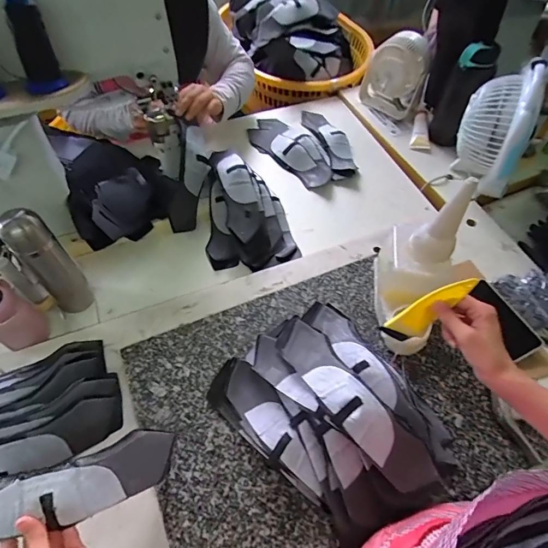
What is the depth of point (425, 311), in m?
0.516
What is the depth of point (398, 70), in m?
1.002
